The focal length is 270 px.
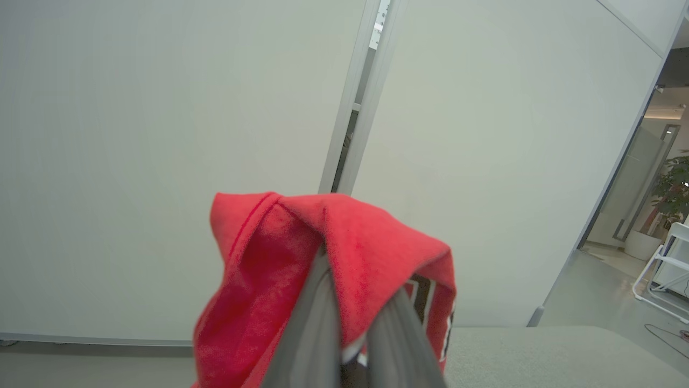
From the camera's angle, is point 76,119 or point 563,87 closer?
point 76,119

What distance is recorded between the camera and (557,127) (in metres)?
0.787

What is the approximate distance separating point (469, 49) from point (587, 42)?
0.413 m

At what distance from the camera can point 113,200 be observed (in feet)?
1.718

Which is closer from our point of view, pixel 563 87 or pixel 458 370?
pixel 458 370

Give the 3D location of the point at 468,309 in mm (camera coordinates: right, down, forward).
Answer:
(450, 416, 942)

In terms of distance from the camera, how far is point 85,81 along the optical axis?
444 mm

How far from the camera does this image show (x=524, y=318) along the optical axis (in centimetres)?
106.0

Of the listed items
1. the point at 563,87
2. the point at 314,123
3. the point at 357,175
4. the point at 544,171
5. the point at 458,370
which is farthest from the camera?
the point at 544,171

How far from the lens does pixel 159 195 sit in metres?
0.546

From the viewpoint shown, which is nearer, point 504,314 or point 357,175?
point 357,175

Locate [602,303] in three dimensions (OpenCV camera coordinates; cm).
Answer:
(209.3, 88.4, 203.7)

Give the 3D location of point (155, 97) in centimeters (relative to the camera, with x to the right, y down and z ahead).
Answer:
(-35.6, -18.3, 48.6)

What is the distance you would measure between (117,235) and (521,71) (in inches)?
41.67

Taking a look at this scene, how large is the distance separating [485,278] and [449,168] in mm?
457

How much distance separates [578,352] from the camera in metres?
0.553

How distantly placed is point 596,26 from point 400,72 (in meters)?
0.635

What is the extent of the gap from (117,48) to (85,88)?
0.302 ft

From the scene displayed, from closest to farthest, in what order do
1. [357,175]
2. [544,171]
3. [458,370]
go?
[458,370] < [357,175] < [544,171]

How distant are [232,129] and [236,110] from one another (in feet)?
0.129

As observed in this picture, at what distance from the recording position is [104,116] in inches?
18.58

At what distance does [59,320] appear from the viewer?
1.862ft

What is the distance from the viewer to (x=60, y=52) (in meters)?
0.418
